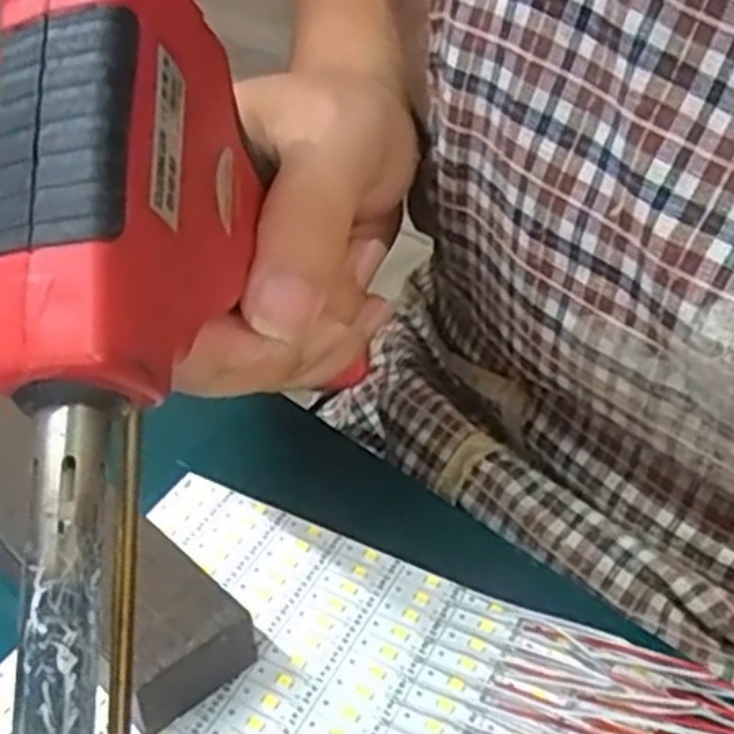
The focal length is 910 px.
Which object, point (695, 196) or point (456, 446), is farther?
point (456, 446)

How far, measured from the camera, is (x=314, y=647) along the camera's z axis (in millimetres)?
216

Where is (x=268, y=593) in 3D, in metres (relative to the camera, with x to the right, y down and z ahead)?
(-0.025, 0.058, 0.229)

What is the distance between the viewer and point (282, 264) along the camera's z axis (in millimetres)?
202

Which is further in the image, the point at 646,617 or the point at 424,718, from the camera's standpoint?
the point at 646,617

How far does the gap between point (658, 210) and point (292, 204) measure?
0.248 ft

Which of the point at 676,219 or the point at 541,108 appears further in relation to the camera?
the point at 541,108

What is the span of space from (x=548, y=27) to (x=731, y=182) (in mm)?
53

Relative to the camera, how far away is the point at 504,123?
0.728ft

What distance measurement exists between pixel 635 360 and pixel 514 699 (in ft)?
0.27

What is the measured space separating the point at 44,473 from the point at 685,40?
0.15 metres

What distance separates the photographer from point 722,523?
24.0cm

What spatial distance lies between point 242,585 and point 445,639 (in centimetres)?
5.3

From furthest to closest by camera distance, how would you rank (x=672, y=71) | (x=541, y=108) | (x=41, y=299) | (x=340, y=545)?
(x=340, y=545) → (x=541, y=108) → (x=672, y=71) → (x=41, y=299)

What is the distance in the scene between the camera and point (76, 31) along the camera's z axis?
15.7cm

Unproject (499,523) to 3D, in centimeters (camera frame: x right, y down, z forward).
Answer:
(3.9, 4.7, 27.1)

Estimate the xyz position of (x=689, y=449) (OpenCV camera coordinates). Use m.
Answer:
(0.075, 0.020, 0.221)

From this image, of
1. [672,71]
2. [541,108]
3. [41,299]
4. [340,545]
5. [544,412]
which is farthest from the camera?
[544,412]

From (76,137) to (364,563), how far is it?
13.5cm

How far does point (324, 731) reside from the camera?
0.20 meters

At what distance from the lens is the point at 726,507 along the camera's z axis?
9.40 inches

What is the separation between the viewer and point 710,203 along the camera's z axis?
19.2 centimetres

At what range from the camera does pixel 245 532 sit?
0.25m
